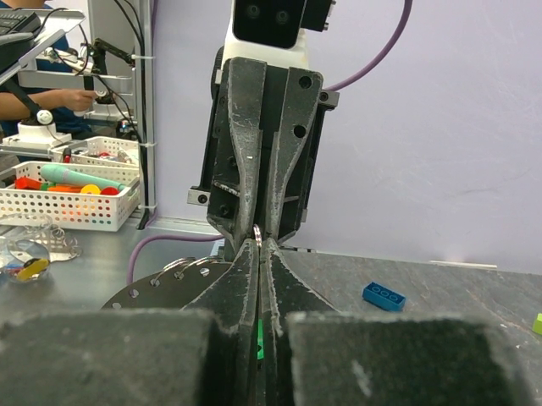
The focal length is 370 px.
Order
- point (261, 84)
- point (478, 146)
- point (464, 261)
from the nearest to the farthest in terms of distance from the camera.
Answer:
point (261, 84)
point (478, 146)
point (464, 261)

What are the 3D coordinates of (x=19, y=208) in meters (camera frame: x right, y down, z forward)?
(-0.511, 0.011, 0.726)

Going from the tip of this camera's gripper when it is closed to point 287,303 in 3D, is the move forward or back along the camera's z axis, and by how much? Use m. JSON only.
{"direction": "back", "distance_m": 0.067}

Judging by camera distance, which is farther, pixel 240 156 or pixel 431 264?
pixel 431 264

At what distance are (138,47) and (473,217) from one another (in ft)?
2.589

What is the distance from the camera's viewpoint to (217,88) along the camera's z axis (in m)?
0.226

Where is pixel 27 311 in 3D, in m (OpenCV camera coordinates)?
(-0.353, 0.158, 0.519)

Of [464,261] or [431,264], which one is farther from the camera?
[464,261]

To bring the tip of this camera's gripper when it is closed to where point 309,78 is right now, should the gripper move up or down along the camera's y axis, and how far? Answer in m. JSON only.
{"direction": "up", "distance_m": 0.091}

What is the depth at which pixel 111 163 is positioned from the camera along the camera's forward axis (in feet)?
3.016

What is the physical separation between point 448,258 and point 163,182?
2.237ft

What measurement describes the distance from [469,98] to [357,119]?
0.219m

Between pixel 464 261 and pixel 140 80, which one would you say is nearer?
pixel 140 80

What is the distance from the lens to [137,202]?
84.4 centimetres

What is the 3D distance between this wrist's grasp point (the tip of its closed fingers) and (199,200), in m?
0.101

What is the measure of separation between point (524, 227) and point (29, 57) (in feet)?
3.282

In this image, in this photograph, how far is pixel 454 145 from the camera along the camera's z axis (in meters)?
0.763

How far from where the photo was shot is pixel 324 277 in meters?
0.689

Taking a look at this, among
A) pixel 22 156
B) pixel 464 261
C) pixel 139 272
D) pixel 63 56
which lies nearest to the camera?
pixel 139 272

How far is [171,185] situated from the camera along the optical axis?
0.812 meters

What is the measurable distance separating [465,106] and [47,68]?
2.696ft

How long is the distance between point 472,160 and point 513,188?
0.117m

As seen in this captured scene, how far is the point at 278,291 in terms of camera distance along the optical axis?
90 millimetres

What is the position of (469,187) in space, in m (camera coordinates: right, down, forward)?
(0.428, -0.034, 0.795)

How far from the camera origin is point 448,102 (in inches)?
28.79

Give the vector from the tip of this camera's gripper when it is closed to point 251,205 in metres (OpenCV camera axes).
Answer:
(-0.005, -0.016, 0.022)

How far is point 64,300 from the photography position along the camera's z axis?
0.548m
